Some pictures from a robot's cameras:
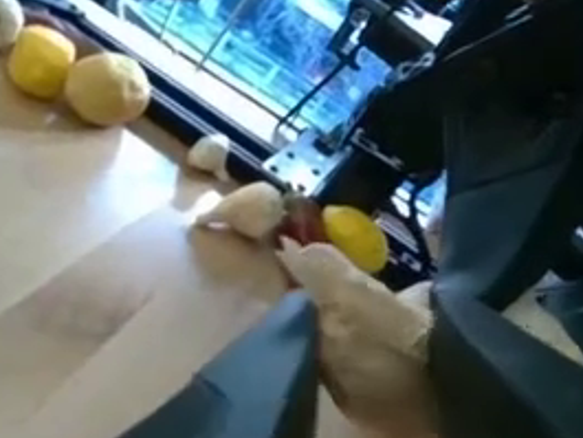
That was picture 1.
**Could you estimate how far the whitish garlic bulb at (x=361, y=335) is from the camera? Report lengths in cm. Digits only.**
10.5

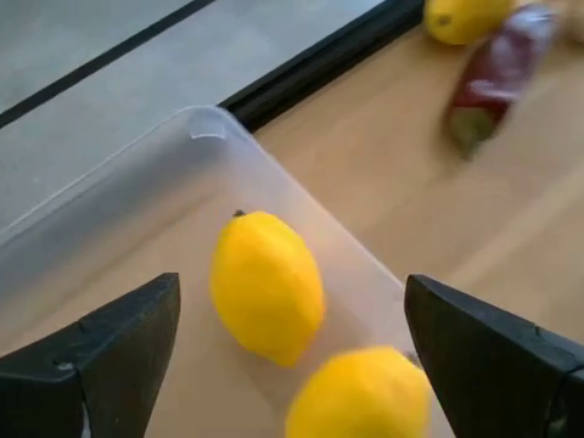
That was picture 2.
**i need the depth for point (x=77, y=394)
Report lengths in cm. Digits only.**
5.6

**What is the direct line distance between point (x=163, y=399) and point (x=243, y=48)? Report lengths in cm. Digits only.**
147.5

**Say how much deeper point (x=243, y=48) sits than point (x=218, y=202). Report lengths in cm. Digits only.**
122.6

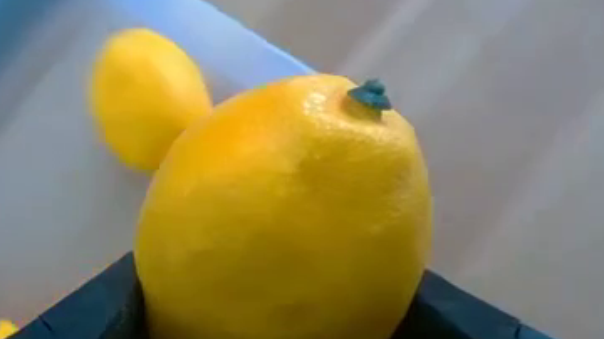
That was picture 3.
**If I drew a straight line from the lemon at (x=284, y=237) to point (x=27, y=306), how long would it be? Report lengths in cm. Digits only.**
21.9

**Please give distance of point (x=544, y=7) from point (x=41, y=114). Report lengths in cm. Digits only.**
24.5

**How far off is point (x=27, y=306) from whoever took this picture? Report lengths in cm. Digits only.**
24.4

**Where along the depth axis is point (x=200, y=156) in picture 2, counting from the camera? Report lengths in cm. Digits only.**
25.0

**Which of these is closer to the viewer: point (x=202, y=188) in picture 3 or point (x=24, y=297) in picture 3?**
point (x=202, y=188) in picture 3

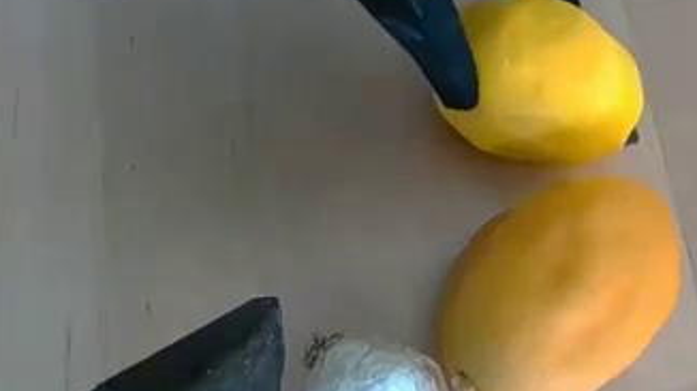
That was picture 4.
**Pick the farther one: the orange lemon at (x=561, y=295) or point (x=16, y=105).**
point (x=16, y=105)

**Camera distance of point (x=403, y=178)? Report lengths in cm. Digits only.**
23.0

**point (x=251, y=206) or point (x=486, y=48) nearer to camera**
point (x=486, y=48)

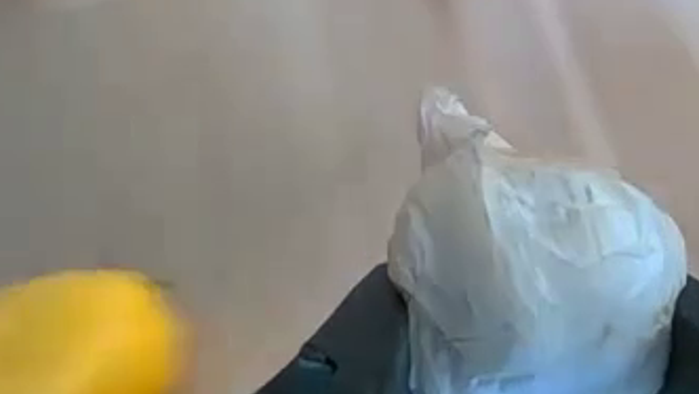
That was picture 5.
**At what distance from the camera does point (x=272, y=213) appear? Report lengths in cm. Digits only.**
22.7

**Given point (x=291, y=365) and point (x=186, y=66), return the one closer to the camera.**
point (x=291, y=365)

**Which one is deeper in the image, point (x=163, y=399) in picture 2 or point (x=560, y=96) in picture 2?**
point (x=560, y=96) in picture 2

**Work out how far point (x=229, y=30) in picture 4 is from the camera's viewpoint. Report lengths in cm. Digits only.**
24.8

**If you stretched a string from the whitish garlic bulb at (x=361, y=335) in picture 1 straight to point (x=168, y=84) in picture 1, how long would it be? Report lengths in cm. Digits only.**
60.5

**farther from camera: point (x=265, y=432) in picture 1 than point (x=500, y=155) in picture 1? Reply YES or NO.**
NO

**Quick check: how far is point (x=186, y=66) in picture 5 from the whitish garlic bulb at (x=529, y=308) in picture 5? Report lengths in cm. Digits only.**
19.6

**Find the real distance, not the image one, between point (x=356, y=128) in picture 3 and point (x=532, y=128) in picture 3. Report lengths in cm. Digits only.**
19.5

